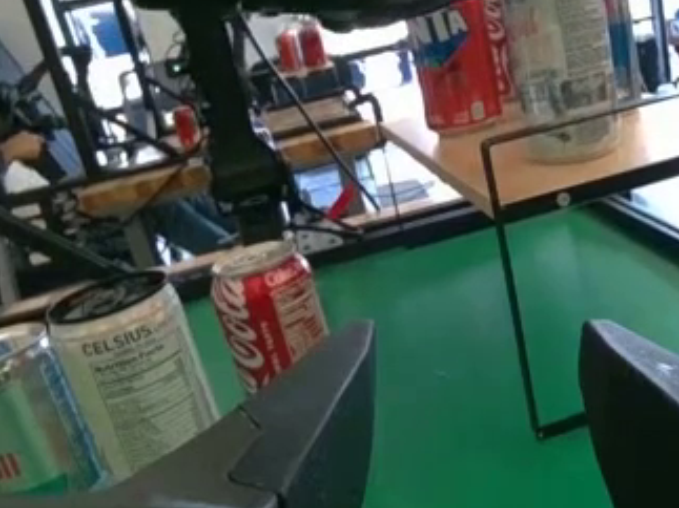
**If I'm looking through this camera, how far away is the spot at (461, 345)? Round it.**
0.55 m

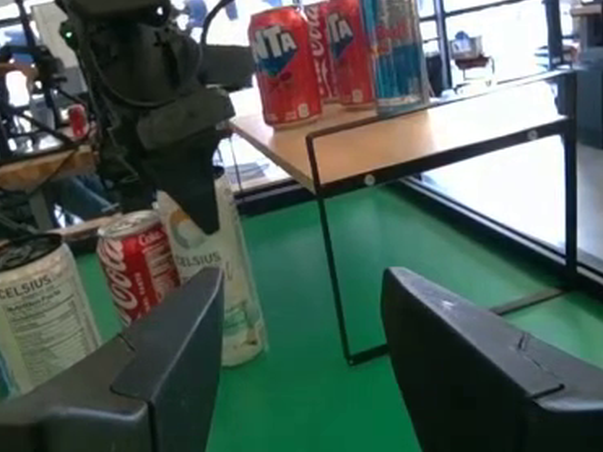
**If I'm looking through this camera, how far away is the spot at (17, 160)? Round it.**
1.69 m

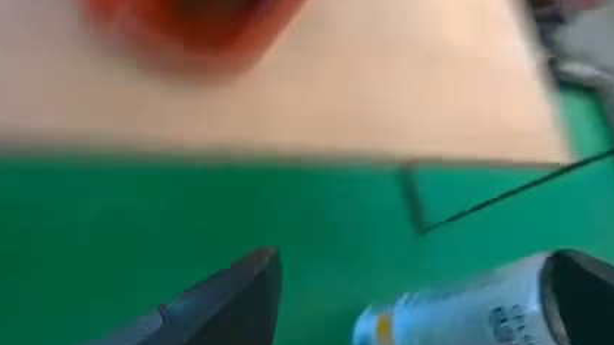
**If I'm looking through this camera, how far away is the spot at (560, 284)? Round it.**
0.10 m

